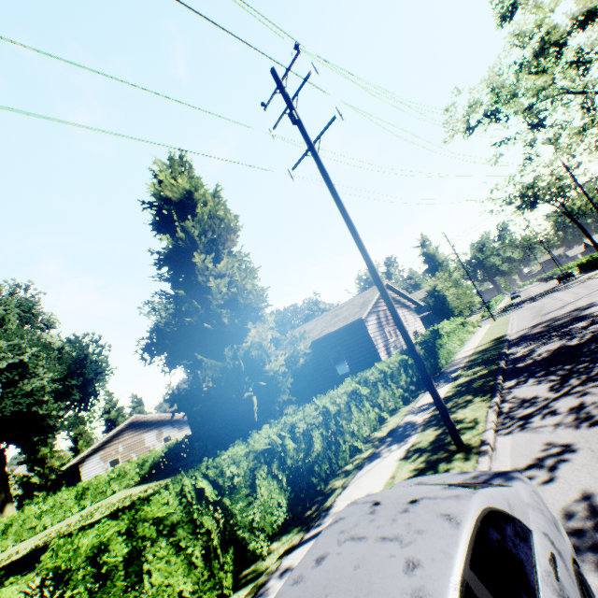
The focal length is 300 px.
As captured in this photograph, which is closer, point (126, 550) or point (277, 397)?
point (126, 550)

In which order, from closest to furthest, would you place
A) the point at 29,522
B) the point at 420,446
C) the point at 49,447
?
the point at 420,446, the point at 29,522, the point at 49,447

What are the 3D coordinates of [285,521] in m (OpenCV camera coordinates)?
(-0.32, 5.28, 7.08)

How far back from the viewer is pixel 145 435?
31031 mm

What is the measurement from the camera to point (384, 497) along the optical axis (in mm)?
2861

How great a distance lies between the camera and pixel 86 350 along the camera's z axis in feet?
117

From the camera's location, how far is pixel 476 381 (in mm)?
11852

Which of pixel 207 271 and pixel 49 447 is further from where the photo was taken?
pixel 49 447

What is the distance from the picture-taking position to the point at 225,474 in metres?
6.02

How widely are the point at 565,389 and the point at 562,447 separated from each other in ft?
10.9

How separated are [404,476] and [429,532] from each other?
515cm

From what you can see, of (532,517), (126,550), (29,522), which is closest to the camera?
(532,517)

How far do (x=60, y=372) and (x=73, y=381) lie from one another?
2887 millimetres

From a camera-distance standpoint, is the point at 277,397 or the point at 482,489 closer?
the point at 482,489

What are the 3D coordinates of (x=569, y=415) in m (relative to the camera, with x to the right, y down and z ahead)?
(5.85, 2.51, 6.46)

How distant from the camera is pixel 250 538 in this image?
5.78 meters

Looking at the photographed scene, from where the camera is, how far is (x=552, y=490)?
177 inches

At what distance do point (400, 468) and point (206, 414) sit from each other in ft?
38.3

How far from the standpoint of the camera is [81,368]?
3384 cm

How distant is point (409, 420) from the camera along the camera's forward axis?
10445mm

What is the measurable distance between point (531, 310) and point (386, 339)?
21.5m

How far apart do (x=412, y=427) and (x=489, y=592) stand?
28.2 feet

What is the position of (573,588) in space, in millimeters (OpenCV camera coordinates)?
(2055, 2167, 2240)
